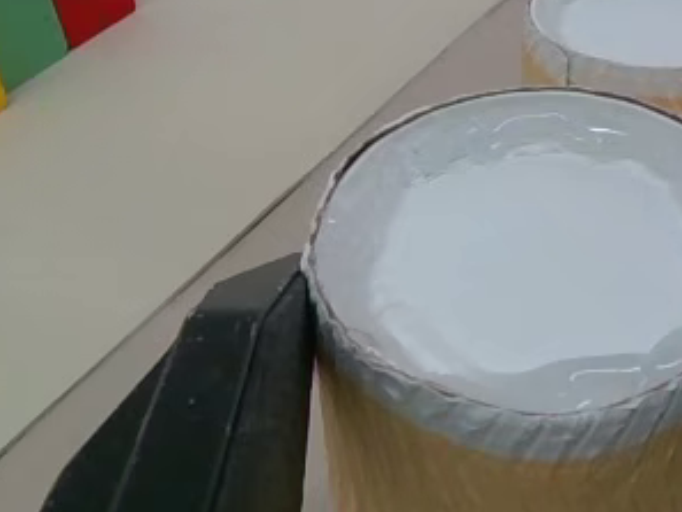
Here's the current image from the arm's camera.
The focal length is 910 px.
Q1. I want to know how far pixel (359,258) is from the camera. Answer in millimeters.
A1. 100

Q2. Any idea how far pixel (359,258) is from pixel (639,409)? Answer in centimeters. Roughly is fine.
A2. 4

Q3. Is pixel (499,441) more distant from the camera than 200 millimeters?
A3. No

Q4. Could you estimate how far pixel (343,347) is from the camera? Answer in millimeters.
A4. 92

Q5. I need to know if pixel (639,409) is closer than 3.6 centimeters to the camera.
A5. No

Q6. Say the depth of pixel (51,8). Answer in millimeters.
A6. 370

